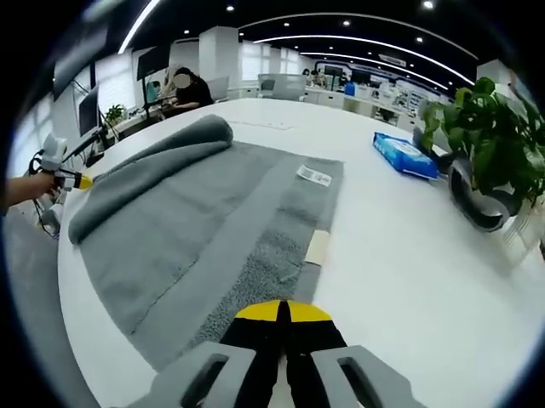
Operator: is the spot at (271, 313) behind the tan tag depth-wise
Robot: No
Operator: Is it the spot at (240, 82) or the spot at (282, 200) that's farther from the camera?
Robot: spot at (240, 82)
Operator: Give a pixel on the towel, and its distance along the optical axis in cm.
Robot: (188, 230), 16.5 centimetres
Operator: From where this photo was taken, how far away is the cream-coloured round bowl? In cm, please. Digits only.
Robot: Can't see any cream-coloured round bowl
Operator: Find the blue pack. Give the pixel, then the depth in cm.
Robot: (407, 154), 27.5 centimetres
